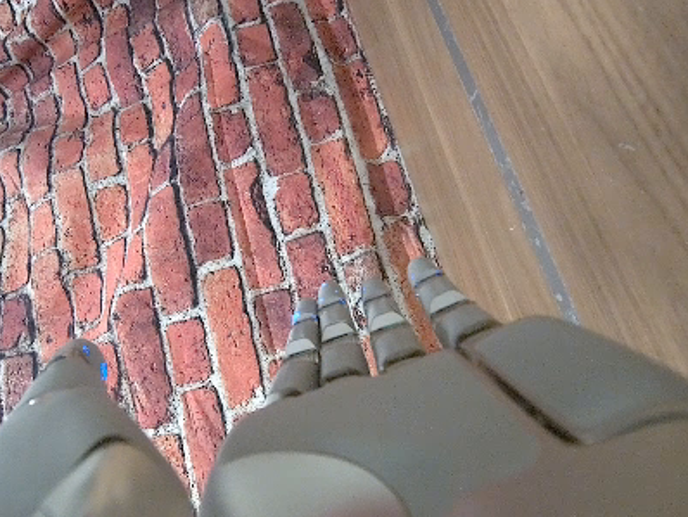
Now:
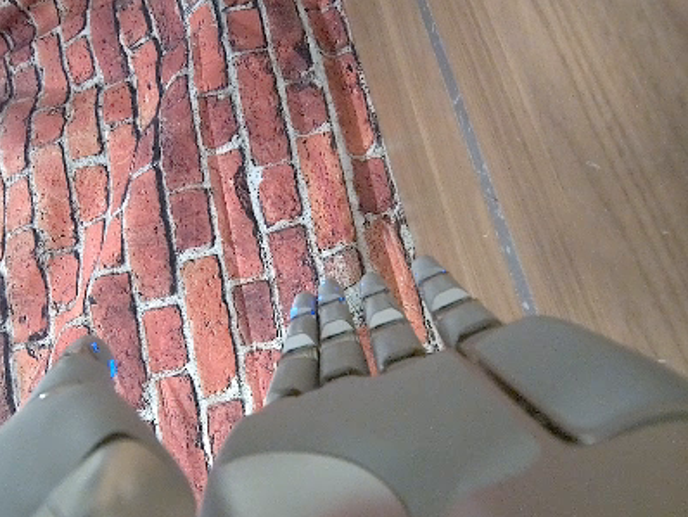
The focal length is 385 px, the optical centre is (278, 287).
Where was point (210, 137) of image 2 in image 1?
[224, 151]
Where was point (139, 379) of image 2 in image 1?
[164, 393]
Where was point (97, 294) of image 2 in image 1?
[121, 311]
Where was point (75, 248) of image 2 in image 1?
[98, 267]
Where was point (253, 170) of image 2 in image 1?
[268, 180]
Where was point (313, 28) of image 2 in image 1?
[322, 38]
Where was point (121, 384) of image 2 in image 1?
[148, 398]
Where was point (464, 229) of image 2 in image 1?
[488, 224]
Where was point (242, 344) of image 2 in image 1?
[265, 354]
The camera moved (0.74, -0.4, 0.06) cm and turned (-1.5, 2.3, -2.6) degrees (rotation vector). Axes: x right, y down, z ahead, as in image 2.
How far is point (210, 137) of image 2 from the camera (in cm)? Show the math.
Same point in image 1: (224, 151)
Lens distortion: small, but non-square pixels can throw off triangulation
Depth by eye ≈ 60.4 cm
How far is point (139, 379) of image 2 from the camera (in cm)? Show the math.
Same point in image 1: (164, 393)
Lens distortion: small, but non-square pixels can throw off triangulation
Depth by eye ≈ 55.7 cm
